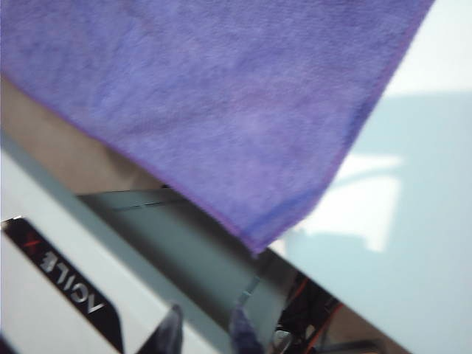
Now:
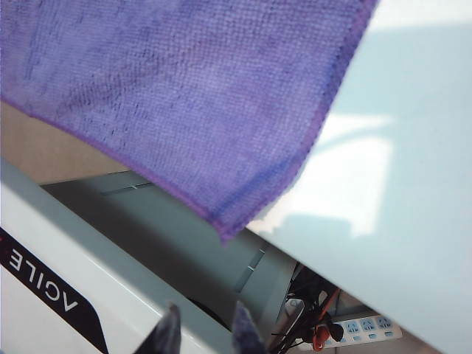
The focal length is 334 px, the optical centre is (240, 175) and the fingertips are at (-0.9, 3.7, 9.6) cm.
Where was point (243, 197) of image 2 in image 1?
[269, 219]
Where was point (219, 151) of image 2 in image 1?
[252, 181]
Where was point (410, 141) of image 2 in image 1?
[414, 182]
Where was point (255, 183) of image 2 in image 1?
[280, 209]
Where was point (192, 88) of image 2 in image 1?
[237, 128]
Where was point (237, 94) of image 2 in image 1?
[273, 136]
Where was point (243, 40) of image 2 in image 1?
[284, 96]
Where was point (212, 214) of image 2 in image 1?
[243, 232]
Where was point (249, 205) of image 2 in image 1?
[275, 226]
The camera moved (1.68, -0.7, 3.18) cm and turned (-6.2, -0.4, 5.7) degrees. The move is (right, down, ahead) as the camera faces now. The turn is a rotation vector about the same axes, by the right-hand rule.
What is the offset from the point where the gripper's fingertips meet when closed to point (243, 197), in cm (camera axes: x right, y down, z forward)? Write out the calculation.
Same point in image 1: (269, 219)
Lens distortion: small
With the camera's turn undone = (269, 219) rotated by (6.2, 0.4, -5.7) degrees = (274, 180)
Parallax in x = 274 − 243 = 31 px
Pixels from centre = 274 − 240 = 34 px
Depth = (focal length × move right − pixels from centre × move ahead) ÷ parallax = (334 × 1.68 − 34 × 3.18) ÷ 31 = (561.12 − 108.12) ÷ 31 = 453 ÷ 31 = 14.6 cm
Right of the camera = (x − centre x) × depth ÷ focal length = (243 − 240) × 14.6 ÷ 334 = 0.1 cm
Down from the camera = (y − centre y) × depth ÷ focal length = (197 − 175) × 14.6 ÷ 334 = 1.0 cm
Offset = (right, down, depth) − fingertips = (0.1, 1.0, 14.6) − (-0.9, 3.7, 9.6) = (1.0, -2.7, 5.0) cm
Between the fingers? no
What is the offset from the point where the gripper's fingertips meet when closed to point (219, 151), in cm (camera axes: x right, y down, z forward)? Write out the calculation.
Same point in image 1: (252, 181)
Lens distortion: small
With the camera's turn undone = (252, 181) rotated by (6.2, 0.4, -5.7) degrees = (253, 143)
Parallax in x = 253 − 219 = 34 px
Pixels from centre = 253 − 240 = 13 px
Depth = (focal length × move right − pixels from centre × move ahead) ÷ parallax = (334 × 1.68 − 13 × 3.18) ÷ 34 = (561.12 − 41.34) ÷ 34 = 519.78 ÷ 34 = 15.3 cm
Right of the camera = (x − centre x) × depth ÷ focal length = (219 − 240) × 15.3 ÷ 334 = -1.0 cm
Down from the camera = (y − centre y) × depth ÷ focal length = (151 − 175) × 15.3 ÷ 334 = -1.1 cm
Offset = (right, down, depth) − fingertips = (-1.0, -1.1, 15.3) − (-0.9, 3.7, 9.6) = (-0.1, -4.8, 5.7) cm
Between the fingers? no
